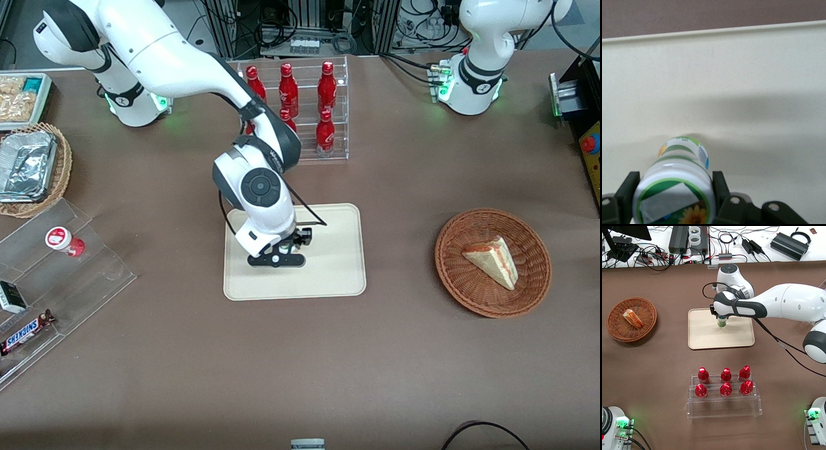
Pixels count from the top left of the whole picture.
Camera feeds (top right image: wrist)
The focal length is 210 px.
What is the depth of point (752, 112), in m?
0.230
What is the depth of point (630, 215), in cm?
12.3
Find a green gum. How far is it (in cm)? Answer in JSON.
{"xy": [675, 185], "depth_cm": 12.4}
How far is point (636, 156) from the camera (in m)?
0.247
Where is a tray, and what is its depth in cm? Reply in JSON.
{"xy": [774, 84], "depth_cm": 22.4}
